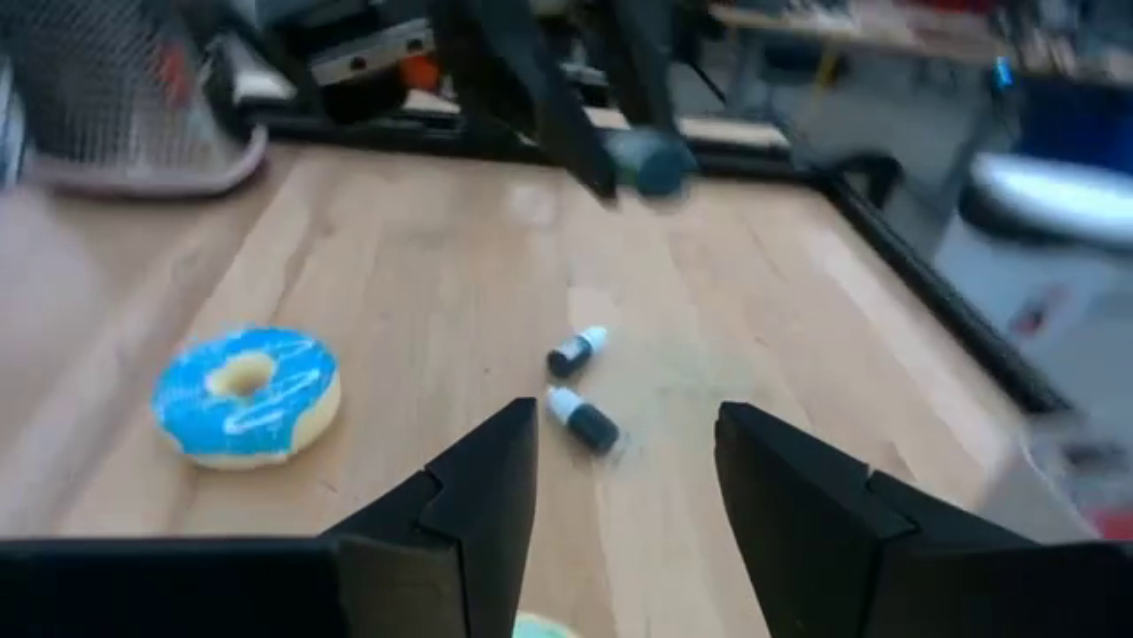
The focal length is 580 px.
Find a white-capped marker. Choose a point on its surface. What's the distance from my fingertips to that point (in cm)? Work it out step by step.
Where the fingertips would meet: pixel (626, 423), depth: about 10.9 cm
White-capped marker: pixel (588, 424), depth: about 30.4 cm
Ahead = object depth - fingertip depth = 30.4 - 10.9 = 19.5 cm
Right of the fingertips: about -0.1 cm
Down from the fingertips: about 3.4 cm
Total distance = sqrt(ahead^2 + right^2 + down^2) = sqrt(19.5^2 + (-0.1)^2 + 3.4^2) = 19.8 cm
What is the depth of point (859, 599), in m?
0.063
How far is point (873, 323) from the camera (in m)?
0.437
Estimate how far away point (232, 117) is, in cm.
45.0
